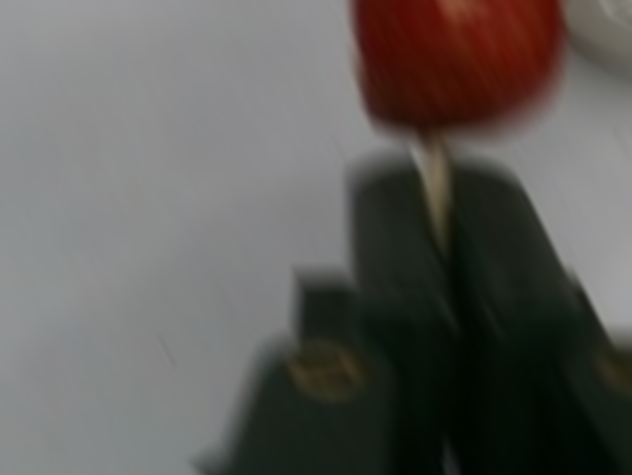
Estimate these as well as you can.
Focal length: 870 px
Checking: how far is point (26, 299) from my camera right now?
roughly 13.4 centimetres
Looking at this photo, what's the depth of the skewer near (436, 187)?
roughly 9.3 centimetres
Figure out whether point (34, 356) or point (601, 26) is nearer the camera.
point (34, 356)
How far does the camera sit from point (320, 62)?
roughly 15.9 centimetres
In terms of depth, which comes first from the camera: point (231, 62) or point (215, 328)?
point (215, 328)
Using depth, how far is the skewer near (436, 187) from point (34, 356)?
roughly 6.9 centimetres
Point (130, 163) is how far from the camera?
roughly 14.7 centimetres
